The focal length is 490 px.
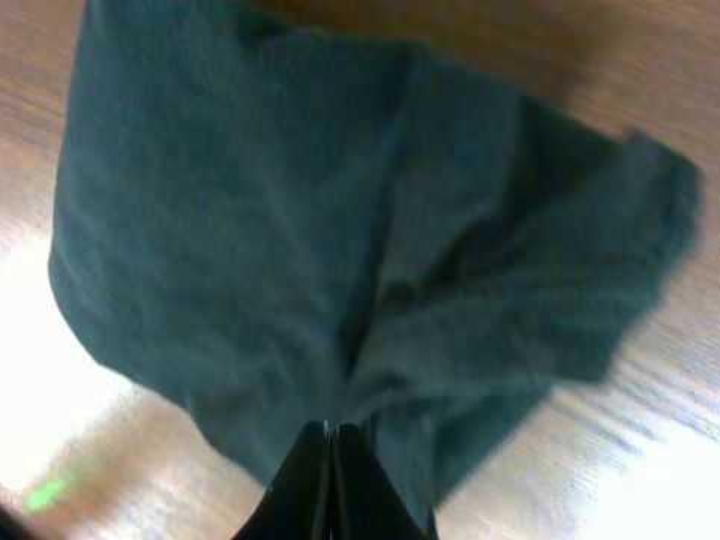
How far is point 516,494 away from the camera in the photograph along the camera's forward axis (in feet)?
0.706

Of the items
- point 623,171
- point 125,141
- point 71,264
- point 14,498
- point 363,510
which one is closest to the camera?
point 363,510

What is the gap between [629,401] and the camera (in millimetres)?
191

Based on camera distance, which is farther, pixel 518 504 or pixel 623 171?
pixel 518 504

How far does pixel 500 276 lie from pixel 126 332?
0.510 ft

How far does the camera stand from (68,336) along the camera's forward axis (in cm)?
29.9

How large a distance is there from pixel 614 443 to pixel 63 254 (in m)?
0.243

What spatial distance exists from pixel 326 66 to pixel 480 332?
0.102 meters

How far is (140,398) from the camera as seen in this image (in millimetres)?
287

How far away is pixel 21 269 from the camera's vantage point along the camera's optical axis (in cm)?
30.2

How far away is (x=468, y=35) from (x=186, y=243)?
0.134 metres

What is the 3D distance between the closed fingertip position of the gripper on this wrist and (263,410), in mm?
112

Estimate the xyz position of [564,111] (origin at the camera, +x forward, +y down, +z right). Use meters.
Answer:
(0.179, -0.057, 0.074)

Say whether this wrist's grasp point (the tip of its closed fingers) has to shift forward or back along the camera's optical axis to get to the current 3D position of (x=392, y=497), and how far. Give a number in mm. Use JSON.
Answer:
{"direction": "back", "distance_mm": 31}

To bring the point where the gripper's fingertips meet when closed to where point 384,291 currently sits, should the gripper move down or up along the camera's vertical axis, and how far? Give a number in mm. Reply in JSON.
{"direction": "up", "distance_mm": 27}

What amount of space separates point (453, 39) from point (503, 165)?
0.197ft

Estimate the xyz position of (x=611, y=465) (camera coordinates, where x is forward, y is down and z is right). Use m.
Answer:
(0.199, 0.078, 0.100)

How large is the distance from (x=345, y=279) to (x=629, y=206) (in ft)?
0.315

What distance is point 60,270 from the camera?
0.211m

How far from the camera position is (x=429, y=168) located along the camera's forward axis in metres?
0.167

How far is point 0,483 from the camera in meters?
0.366

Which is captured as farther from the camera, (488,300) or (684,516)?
(684,516)

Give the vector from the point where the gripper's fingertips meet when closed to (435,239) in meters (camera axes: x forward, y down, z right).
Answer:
(0.075, -0.045, 0.032)

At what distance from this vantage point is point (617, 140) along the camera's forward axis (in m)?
0.175

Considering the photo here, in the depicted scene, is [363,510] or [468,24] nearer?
[363,510]

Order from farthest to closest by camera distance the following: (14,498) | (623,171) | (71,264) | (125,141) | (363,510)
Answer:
(14,498) → (71,264) → (125,141) → (623,171) → (363,510)

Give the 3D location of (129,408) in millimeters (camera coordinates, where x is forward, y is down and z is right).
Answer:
(292, 86, -142)
